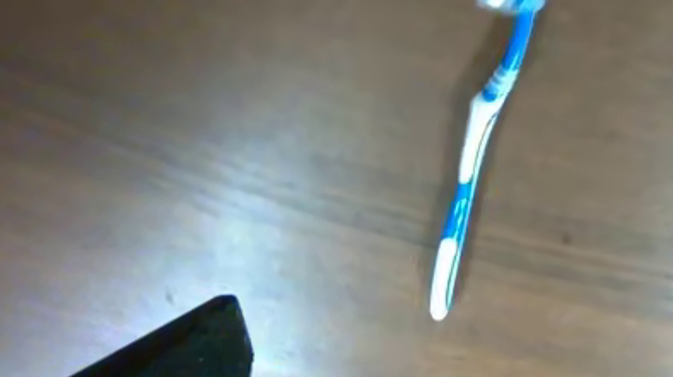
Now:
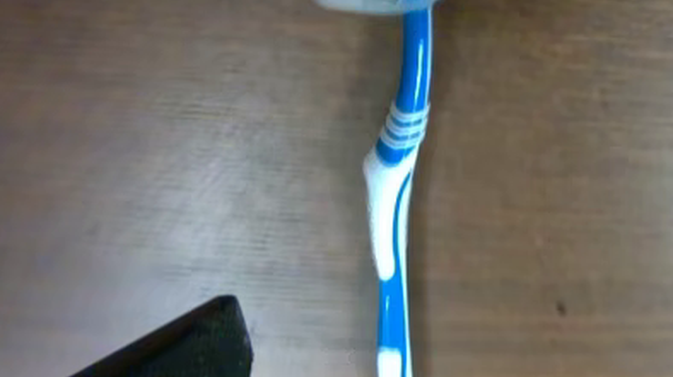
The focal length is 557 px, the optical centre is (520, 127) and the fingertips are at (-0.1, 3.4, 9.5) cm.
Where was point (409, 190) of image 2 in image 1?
[493, 124]
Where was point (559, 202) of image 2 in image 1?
[585, 156]
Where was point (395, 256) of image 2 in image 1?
[473, 166]
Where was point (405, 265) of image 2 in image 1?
[477, 178]
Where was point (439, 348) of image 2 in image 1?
[478, 254]
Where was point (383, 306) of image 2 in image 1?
[454, 203]
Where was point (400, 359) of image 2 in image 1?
[455, 250]
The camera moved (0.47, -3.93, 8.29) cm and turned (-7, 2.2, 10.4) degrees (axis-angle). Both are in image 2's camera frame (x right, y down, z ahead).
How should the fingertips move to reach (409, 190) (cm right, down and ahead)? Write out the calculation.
Match in image 1: (493, 124)
Lens distortion: small
Corrected for the turn = (493, 124) rotated by (7, -2.2, -10.4) degrees = (465, 63)
Parallax in y = 63 - 190 = -127 px
Pixels from centre = 63 - 127 = -64 px
Depth = (focal length * move down - pixels from centre * move ahead) / parallax = (557 * (-3.93) - (-64) * 8.29) / (-127) = (-2189.01 - (-530.56)) / (-127) = -1658.45 / (-127) = 13.1 cm
Right of the camera = (x - centre x) * depth / focal length = (409 - 520) * 13.1 / 557 = -2.6 cm
Down from the camera = (y - centre y) * depth / focal length = (190 - 127) * 13.1 / 557 = 1.5 cm
From the fingertips = (right, down, depth) - fingertips = (-2.6, 1.5, 13.1) - (-0.1, 3.4, 9.5) = (-2.5, -1.9, 3.6) cm
Between the fingers? no
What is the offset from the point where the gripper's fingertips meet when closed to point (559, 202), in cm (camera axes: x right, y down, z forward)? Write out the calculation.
Match in image 1: (585, 156)
Lens distortion: small
Corrected for the turn = (585, 156) rotated by (7, -2.2, -10.4) degrees = (562, 78)
Parallax in y = 78 - 202 = -124 px
Pixels from centre = 78 - 127 = -49 px
Depth = (focal length * move down - pixels from centre * move ahead) / parallax = (557 * (-3.93) - (-49) * 8.29) / (-124) = (-2189.01 - (-406.21)) / (-124) = -1782.8 / (-124) = 14.4 cm
Right of the camera = (x - centre x) * depth / focal length = (559 - 520) * 14.4 / 557 = 1.0 cm
Down from the camera = (y - centre y) * depth / focal length = (202 - 127) * 14.4 / 557 = 1.9 cm
From the fingertips = (right, down, depth) - fingertips = (1.0, 1.9, 14.4) - (-0.1, 3.4, 9.5) = (1.1, -1.5, 4.9) cm
Between the fingers? no
